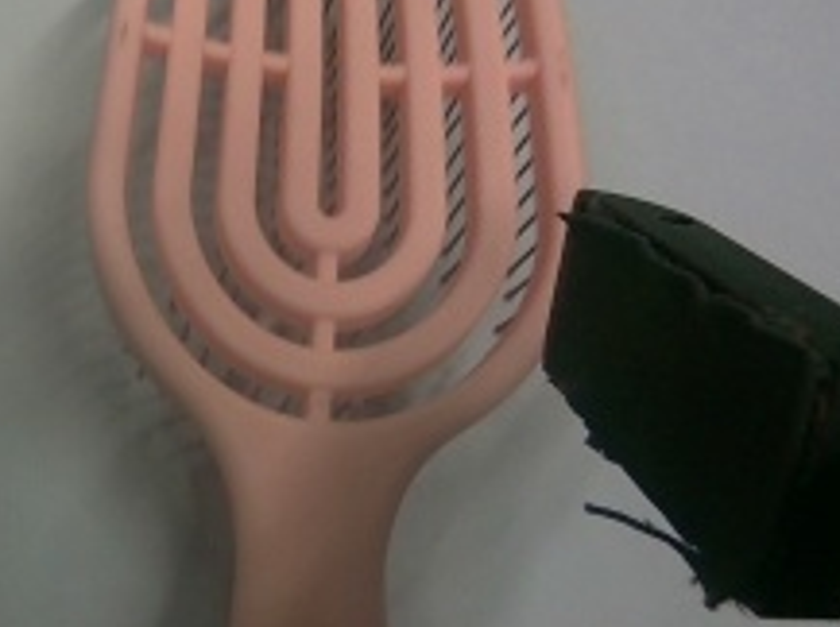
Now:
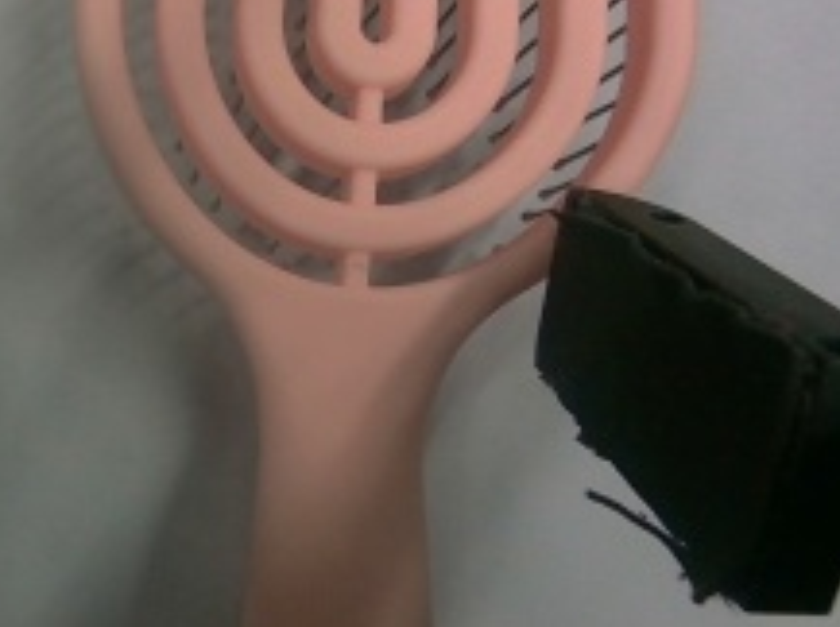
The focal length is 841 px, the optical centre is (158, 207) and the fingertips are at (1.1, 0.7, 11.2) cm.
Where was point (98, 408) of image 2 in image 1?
[92, 549]
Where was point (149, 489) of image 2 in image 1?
out of view
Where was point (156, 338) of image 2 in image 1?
[148, 487]
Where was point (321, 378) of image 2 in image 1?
[292, 503]
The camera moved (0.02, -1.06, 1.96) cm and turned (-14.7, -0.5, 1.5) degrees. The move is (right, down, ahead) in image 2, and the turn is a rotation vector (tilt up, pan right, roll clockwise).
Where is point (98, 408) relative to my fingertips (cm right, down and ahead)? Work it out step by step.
In image 1: (92, 549)
Lens distortion: small
Corrected for the turn = (92, 549) rotated by (14.7, 0.5, -1.5) degrees = (109, 318)
Disparity in y = 318 - 408 = -90 px
Pixels from centre = 318 - 207 = 111 px
Depth = (focal length × move down - pixels from centre × move ahead) / disparity = (841 × (-1.06) - 111 × 1.96) / (-90) = (-891.46 - 217.56) / (-90) = -1109.02 / (-90) = 12.3 cm
Right of the camera = (x - centre x) × depth / focal length = (98 - 158) × 12.3 / 841 = -0.9 cm
Down from the camera = (y - centre y) × depth / focal length = (408 - 207) × 12.3 / 841 = 2.9 cm
Offset = (right, down, depth) - fingertips = (-0.9, 2.9, 12.3) - (1.1, 0.7, 11.2) = (-2.0, 2.2, 1.1) cm
Would closing now pinch that exact spot? no
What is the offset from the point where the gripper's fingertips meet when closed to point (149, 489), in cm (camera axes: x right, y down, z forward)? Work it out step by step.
In image 1: out of view, so can't triangulate
Depth ≈ 12.0 cm
Right of the camera = (x - centre x) × depth / focal length = (149 - 158) × 12.0 / 841 = -0.1 cm
Down from the camera = (y - centre y) × depth / focal length = (489 - 207) × 12.0 / 841 = 4.0 cm
Offset = (right, down, depth) - fingertips = (-0.1, 4.0, 12.0) - (1.1, 0.7, 11.2) = (-1.2, 3.3, 0.8) cm
Would closing now pinch that exact spot? no
